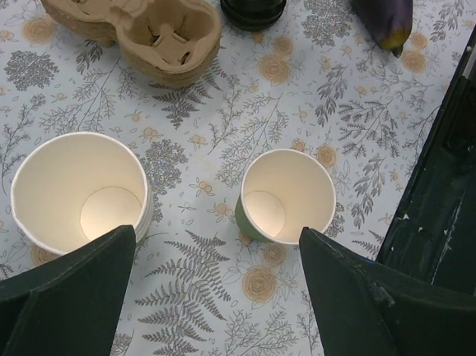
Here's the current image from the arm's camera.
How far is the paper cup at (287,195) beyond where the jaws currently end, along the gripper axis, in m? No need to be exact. 0.16 meters
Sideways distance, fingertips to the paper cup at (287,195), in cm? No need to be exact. 8 centimeters to the right
